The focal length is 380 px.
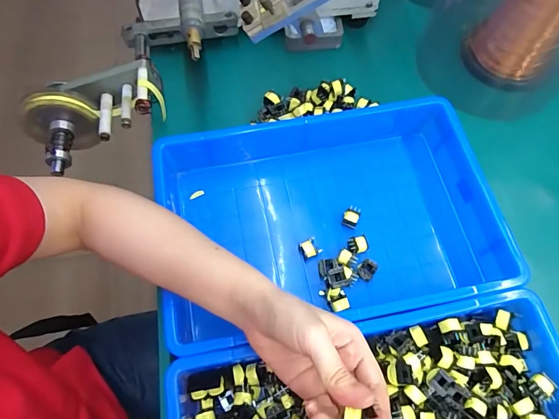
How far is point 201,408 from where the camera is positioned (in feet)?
1.231

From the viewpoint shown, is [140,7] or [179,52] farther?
[179,52]

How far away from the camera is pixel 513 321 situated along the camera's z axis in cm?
39.5

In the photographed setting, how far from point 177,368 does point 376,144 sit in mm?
366

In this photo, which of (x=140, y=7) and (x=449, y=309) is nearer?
(x=449, y=309)

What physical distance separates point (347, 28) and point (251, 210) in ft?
1.095

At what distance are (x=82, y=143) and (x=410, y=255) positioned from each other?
47.0 cm

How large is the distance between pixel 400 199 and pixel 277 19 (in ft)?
0.864

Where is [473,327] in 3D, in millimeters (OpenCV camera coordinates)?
(188, 115, 374)

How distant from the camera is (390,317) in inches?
14.64

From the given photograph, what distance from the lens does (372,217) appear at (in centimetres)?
48.9

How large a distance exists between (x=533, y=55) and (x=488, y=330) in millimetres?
399

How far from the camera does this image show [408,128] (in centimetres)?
52.0

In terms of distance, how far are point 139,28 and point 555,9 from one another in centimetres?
54.5

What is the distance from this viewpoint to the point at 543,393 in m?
0.350

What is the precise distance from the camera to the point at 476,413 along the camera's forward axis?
34.0 cm

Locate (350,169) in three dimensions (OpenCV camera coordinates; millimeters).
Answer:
(94, -53, 509)

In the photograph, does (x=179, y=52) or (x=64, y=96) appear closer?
(x=64, y=96)

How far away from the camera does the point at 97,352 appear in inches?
20.48

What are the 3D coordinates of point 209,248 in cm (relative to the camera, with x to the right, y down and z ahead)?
(-6.2, 3.4, 33.9)

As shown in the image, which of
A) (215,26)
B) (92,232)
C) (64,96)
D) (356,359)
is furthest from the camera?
(215,26)

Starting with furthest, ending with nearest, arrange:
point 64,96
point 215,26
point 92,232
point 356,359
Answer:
point 215,26 > point 64,96 > point 92,232 > point 356,359

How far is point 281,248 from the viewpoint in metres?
0.457
